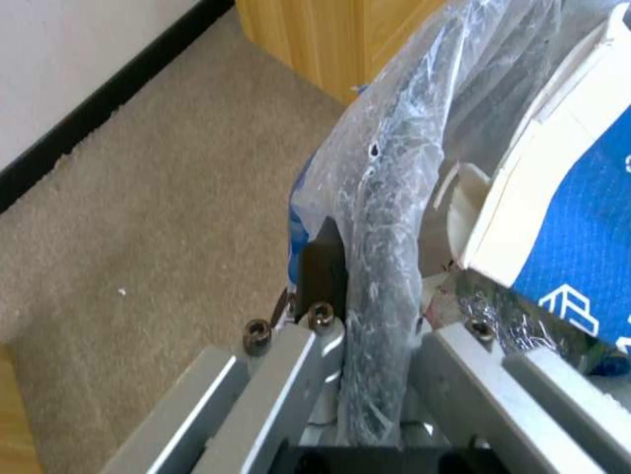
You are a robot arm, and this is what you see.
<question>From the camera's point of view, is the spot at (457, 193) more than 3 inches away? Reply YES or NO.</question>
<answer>YES</answer>
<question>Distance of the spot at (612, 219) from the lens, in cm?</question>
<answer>12.9 centimeters</answer>
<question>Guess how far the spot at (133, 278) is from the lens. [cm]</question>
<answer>53.6 centimeters</answer>
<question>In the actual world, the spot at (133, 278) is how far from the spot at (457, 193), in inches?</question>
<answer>21.5 inches</answer>
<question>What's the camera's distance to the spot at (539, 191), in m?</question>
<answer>0.122 meters</answer>
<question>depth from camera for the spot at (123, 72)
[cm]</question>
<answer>71.3 centimeters</answer>
